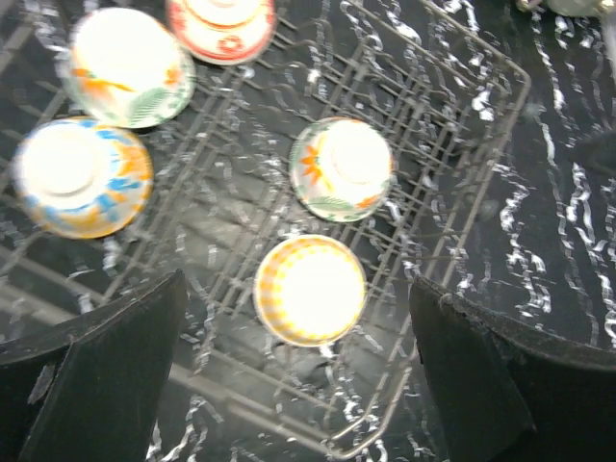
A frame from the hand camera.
How much jaw opening does the yellow bowl at (x=309, y=293) require?
=> Width-wise, the yellow bowl at (x=309, y=293) comes in at 11.2cm.
In this image, which is closer: the dish rack or the yellow bowl at (x=309, y=293)?
=> Between the dish rack and the yellow bowl at (x=309, y=293), the lens is nearest to the yellow bowl.
